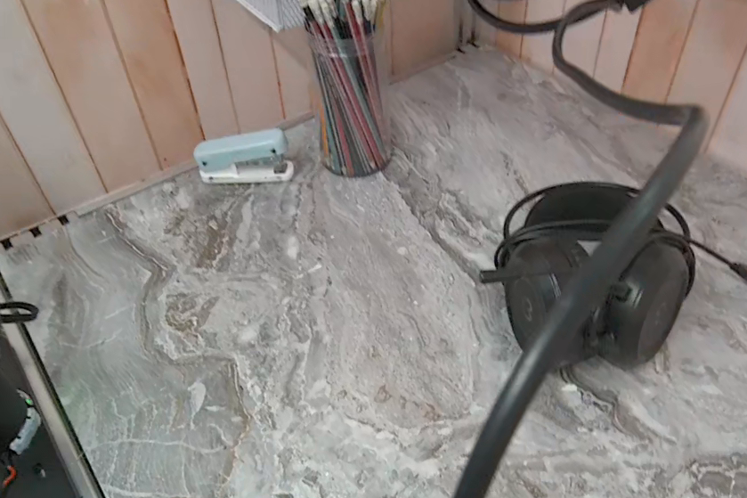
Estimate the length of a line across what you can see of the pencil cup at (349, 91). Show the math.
Actual span ~ 14.3 cm
Endpoints: (344, 38), (359, 175)
Span in the image = sqrt((359 - 344)**2 + (175 - 38)**2) = 138 px
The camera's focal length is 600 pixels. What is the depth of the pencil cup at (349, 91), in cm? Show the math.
Distance = focal length * actual span / span in the image = 600 * 14.3 / 138 = 62.2 cm
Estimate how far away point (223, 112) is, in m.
0.798
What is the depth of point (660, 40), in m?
0.749
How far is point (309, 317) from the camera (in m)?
0.552
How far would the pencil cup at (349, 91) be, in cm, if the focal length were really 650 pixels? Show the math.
Distance = focal length * actual span / span in the image = 650 * 14.3 / 138 = 67.4 cm
